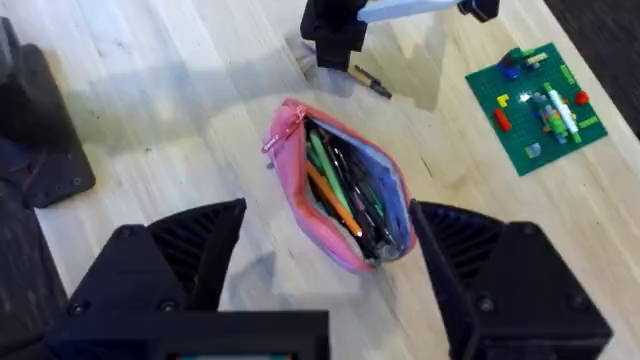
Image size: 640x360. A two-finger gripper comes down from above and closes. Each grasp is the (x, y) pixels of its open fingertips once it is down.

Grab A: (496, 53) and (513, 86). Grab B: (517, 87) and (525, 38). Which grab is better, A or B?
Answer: A

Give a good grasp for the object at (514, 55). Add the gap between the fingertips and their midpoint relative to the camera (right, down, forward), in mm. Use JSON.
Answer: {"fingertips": [[492, 57], [547, 62]], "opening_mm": 86, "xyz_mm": [287, -168, 535]}

